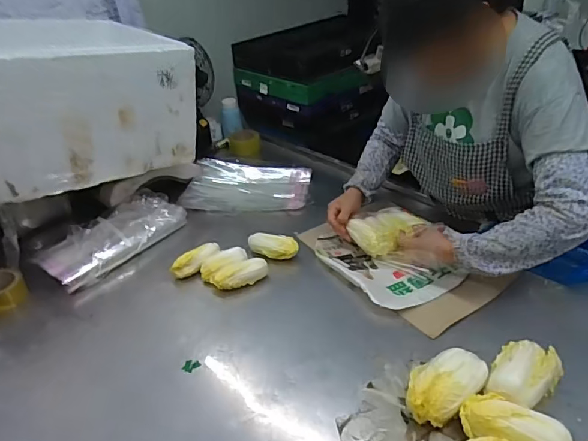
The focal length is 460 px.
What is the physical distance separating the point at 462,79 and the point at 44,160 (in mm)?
865

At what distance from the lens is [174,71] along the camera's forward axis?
41.91 inches

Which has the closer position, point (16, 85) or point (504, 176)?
point (16, 85)

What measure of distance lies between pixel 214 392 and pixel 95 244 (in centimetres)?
49.2

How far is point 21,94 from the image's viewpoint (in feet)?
2.769

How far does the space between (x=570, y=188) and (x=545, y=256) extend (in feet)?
0.441

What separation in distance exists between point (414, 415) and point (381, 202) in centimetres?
68.6

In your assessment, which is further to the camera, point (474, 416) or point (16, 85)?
point (16, 85)

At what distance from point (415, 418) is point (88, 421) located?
518 mm

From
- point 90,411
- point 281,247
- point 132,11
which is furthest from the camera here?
point 132,11

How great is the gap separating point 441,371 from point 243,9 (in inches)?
59.31

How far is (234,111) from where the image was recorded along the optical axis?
5.244ft

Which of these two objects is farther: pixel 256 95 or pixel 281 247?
pixel 256 95

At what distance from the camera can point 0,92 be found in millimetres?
818

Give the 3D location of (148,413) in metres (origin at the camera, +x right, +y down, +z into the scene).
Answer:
(-0.233, 0.310, 0.731)

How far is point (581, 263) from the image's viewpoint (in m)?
0.935

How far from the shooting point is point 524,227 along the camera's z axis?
810mm

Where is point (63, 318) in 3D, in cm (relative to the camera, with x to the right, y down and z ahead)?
(-48.2, 20.5, 95.6)

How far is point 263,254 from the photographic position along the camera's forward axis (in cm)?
102.8

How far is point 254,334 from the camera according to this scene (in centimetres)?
86.8

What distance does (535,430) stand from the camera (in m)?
0.593

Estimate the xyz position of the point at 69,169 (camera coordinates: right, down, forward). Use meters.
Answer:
(-0.487, -0.111, 0.992)

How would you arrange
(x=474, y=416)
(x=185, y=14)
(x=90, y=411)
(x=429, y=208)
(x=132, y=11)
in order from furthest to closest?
(x=185, y=14) → (x=132, y=11) → (x=429, y=208) → (x=90, y=411) → (x=474, y=416)
